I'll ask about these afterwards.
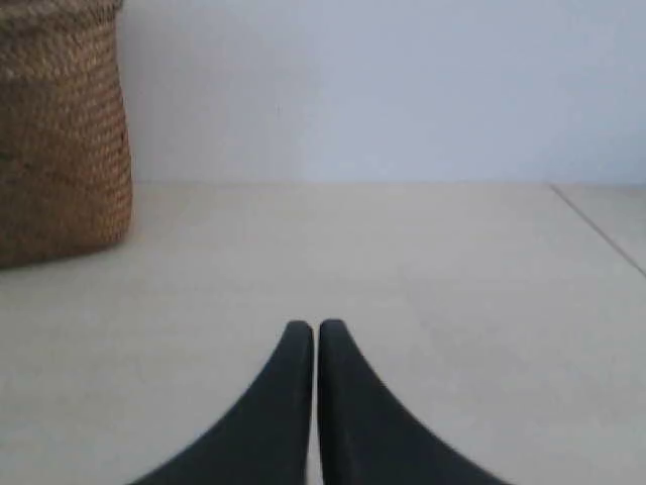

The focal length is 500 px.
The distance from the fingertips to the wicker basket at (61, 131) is 16.5 in.
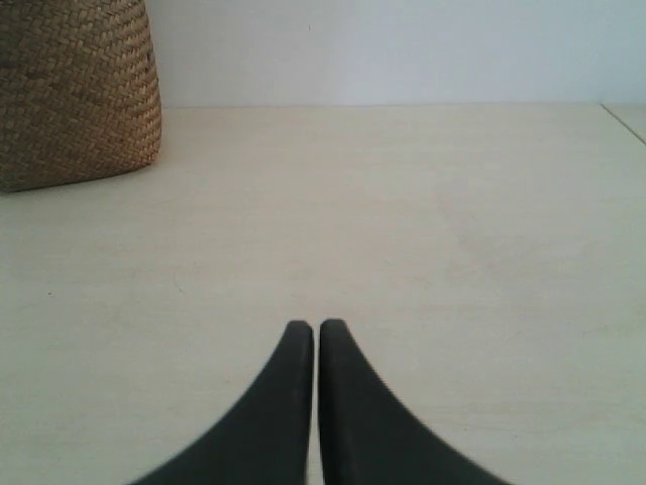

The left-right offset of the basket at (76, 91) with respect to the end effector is 8.5 in to the left.
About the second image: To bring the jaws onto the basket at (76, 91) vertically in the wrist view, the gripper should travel 1.0 in up.
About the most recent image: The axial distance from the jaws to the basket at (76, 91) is 14.3 in.
